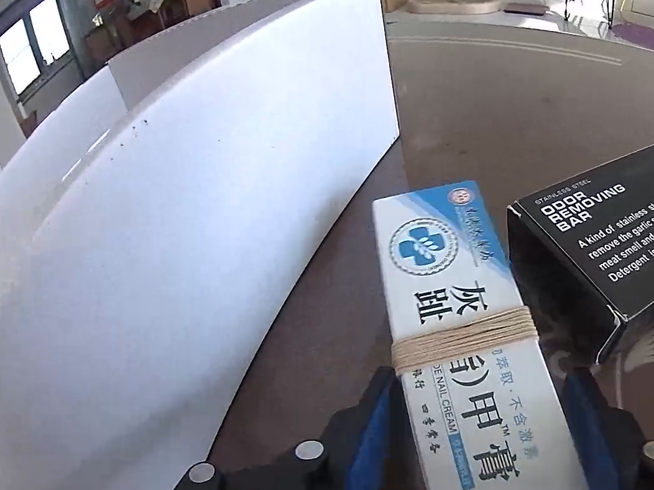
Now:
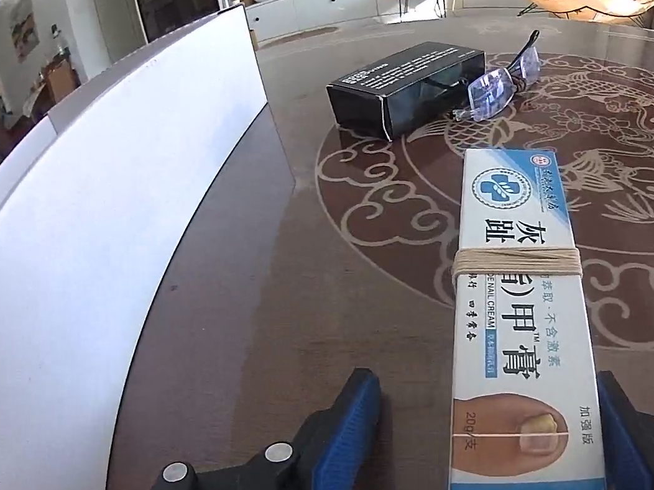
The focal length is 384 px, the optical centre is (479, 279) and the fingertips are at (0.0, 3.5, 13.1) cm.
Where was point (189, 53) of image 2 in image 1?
[314, 23]
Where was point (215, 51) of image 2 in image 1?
[343, 29]
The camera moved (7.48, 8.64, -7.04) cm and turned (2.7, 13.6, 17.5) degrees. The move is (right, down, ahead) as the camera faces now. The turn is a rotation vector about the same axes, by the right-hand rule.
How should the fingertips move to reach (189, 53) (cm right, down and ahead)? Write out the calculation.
In image 1: (314, 23)
Lens distortion: too large to triangulate
Estimated depth ≈ 15.5 cm
Right of the camera ≈ -18.0 cm
Down from the camera ≈ -14.0 cm
Offset = (right, down, depth) − fingertips = (-18.0, -14.0, 15.5) − (0.0, 3.5, 13.1) = (-18.0, -17.5, 2.4) cm
Between the fingers? no
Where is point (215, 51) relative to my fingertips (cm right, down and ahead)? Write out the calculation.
In image 1: (343, 29)
Lens distortion: too large to triangulate
Estimated depth ≈ 18.3 cm
Right of the camera ≈ -18.3 cm
Down from the camera ≈ -15.8 cm
Offset = (right, down, depth) − fingertips = (-18.3, -15.8, 18.3) − (0.0, 3.5, 13.1) = (-18.3, -19.3, 5.2) cm
Between the fingers? no
